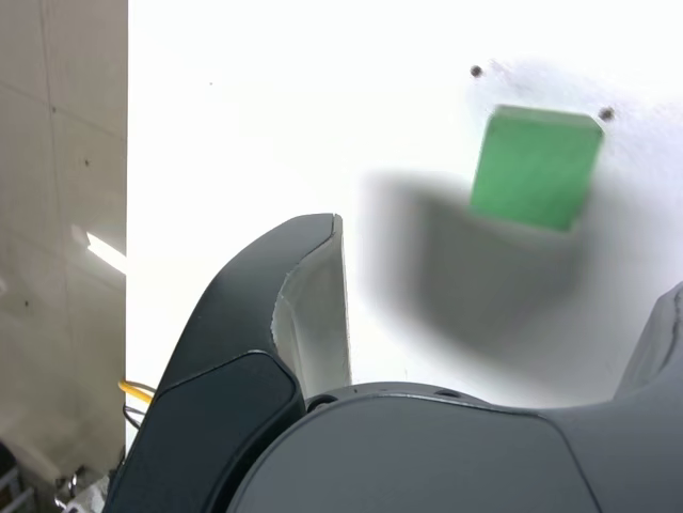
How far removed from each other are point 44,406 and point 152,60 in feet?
9.07

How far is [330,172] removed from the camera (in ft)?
0.78

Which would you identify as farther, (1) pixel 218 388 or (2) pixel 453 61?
(2) pixel 453 61

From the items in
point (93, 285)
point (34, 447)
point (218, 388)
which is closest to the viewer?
point (218, 388)

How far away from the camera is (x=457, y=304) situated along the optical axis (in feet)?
0.79

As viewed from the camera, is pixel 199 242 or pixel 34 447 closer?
pixel 199 242

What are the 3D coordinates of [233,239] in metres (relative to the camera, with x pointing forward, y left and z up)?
(0.285, 0.072, 0.012)

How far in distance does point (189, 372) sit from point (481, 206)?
14.1 centimetres

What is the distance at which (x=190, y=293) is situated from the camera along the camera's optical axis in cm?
32.5

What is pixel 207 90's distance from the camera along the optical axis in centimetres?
24.5

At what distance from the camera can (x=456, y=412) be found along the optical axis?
0.188ft

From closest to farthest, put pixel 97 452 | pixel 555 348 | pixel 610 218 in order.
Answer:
pixel 610 218
pixel 555 348
pixel 97 452

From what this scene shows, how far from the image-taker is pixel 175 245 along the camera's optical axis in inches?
12.15

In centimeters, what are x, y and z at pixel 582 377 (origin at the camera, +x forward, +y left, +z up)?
(23.1, -13.6, -6.7)

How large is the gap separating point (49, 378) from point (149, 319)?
2.32 meters

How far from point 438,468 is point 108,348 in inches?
81.91

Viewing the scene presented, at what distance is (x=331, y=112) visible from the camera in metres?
0.22

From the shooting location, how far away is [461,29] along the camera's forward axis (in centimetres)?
18.4

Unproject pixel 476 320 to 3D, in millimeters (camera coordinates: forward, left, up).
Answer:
(241, -80, -36)

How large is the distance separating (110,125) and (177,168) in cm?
124.2

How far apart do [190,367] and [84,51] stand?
149.9 centimetres

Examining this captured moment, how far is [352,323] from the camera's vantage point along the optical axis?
0.907 feet

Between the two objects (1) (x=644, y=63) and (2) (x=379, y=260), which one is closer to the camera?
(1) (x=644, y=63)
